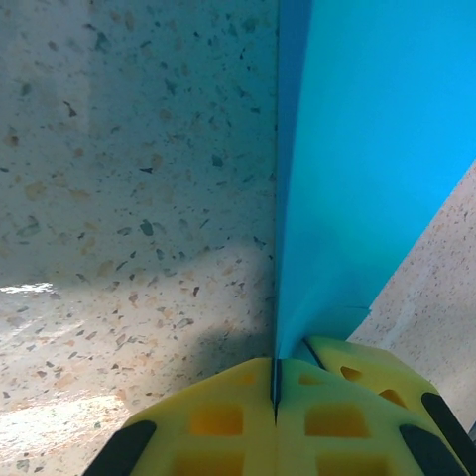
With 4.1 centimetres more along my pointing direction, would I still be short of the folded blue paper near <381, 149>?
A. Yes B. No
A
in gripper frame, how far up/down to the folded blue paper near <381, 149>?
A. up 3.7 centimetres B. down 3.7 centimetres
A
